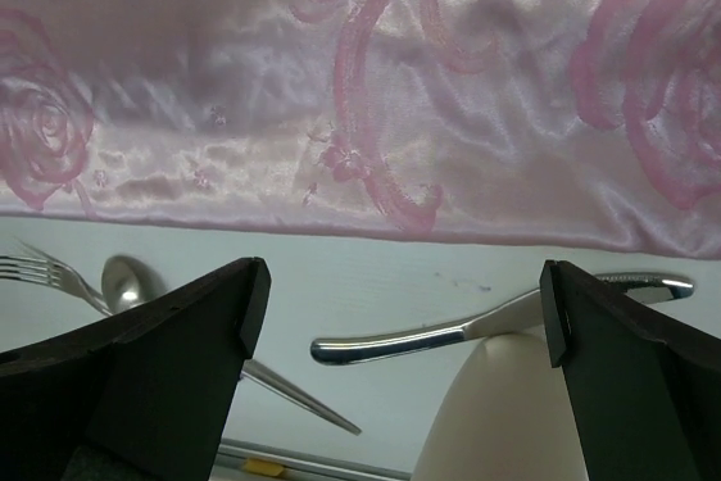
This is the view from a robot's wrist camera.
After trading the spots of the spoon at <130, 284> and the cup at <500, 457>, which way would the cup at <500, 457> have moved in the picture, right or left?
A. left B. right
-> A
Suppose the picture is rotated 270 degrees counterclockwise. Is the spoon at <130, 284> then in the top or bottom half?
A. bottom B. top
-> B
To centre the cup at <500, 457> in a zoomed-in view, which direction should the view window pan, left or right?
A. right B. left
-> A
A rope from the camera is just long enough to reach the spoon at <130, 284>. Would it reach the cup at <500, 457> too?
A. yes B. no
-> A
